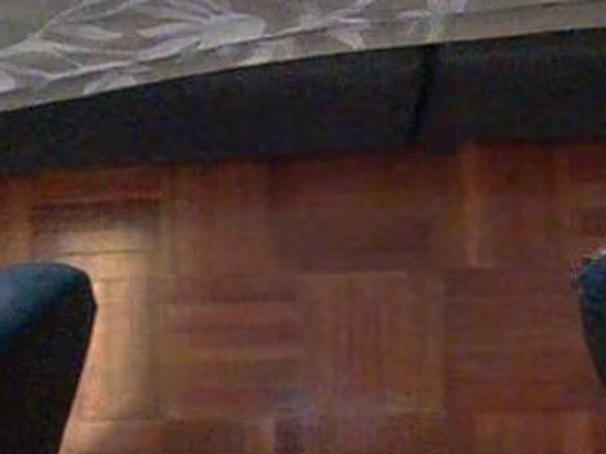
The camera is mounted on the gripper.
The surface at [406, 334] and the surface at [386, 112]: which one is nearer to the camera? The surface at [386, 112]
Need depth of the surface at [490, 347] from the camera. Approximately 676 millimeters
What's the z-distance of the surface at [575, 39] from the camera? Approximately 457 millimeters
How much more distant from the viewpoint is the surface at [440, 191] than the surface at [397, 58]? Approximately 224 millimeters
Depth of the surface at [388, 286] from the viewer? Approximately 693 millimeters
The surface at [406, 334] is how far from the surface at [490, 347]? Approximately 77 millimeters
